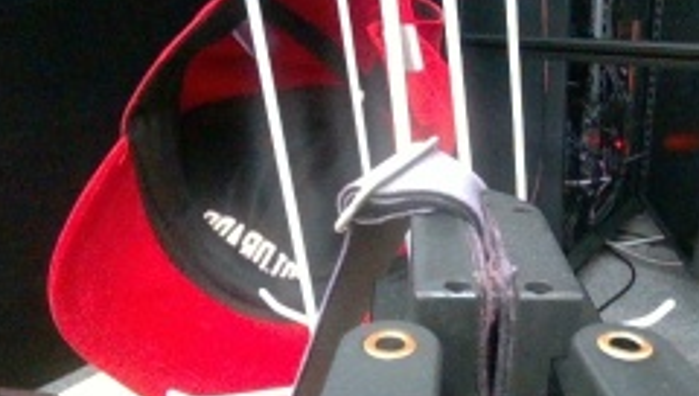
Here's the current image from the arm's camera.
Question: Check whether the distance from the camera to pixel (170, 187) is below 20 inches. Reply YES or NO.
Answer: YES.

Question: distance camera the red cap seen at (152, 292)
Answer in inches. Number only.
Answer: 14.7

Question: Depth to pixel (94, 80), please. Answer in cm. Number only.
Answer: 123.4

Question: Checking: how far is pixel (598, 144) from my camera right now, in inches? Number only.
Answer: 76.0

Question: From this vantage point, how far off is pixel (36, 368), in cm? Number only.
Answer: 128.7

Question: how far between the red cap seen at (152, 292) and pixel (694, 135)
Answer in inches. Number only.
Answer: 61.8

